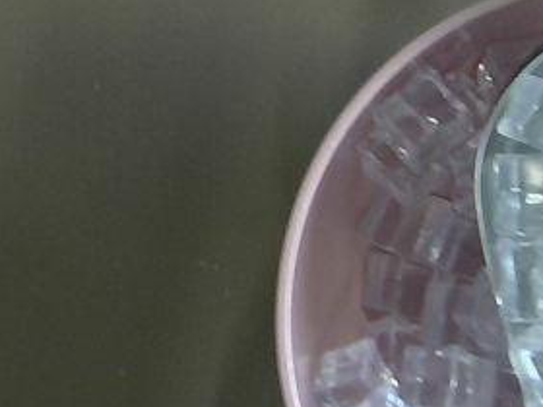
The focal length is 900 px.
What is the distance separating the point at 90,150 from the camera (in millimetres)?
344

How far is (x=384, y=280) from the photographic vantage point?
33.0 cm

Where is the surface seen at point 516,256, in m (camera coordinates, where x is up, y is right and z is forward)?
(-0.015, 0.070, 0.270)

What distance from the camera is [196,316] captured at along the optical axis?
346 millimetres

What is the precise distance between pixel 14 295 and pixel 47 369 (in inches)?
1.20

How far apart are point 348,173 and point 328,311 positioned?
0.164ft

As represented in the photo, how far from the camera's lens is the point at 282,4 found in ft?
1.158

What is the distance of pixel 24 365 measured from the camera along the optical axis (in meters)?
0.339

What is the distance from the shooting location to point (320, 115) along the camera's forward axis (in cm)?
35.3

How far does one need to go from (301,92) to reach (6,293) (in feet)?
0.453

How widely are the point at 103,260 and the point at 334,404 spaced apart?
10.5cm

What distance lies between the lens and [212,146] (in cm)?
34.9

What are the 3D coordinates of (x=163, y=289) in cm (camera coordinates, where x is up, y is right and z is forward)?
(-3.3, -4.1, 34.5)

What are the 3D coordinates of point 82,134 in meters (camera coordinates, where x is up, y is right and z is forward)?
(0.027, -0.073, 0.344)

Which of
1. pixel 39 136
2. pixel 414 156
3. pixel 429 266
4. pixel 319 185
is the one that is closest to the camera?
pixel 319 185

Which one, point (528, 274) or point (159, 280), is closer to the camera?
point (528, 274)

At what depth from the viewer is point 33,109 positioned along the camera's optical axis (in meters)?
0.342

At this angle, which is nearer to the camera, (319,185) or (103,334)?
(319,185)

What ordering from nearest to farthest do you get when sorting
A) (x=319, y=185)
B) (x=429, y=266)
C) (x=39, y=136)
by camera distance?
(x=319, y=185)
(x=429, y=266)
(x=39, y=136)

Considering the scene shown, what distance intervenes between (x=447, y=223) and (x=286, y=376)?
95 mm

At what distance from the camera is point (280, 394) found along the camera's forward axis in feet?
1.143

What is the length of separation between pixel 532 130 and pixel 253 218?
118 millimetres
